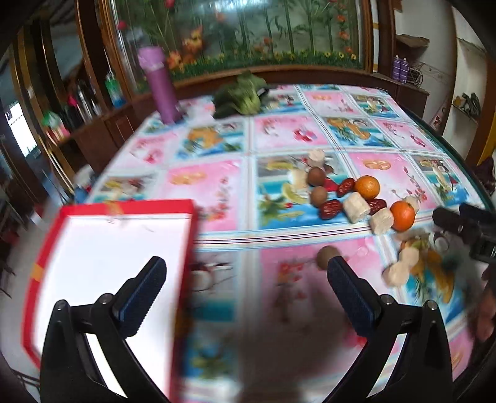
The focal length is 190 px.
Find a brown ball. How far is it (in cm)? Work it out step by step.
Location: (319, 193)
Edge pixels: (310, 202), (326, 189)
Size in the image = sqrt((326 - 310)^2 + (202 - 189)^2) = 21 px
Actual size ≈ 2.1 cm
Distance = focal length * actual size / size in the image = 190 * 2.1 / 21 = 19.0 cm
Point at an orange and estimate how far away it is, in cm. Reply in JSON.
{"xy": [403, 213], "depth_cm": 14.4}
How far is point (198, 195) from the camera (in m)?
0.23
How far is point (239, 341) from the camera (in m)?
0.12
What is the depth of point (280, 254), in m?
0.17
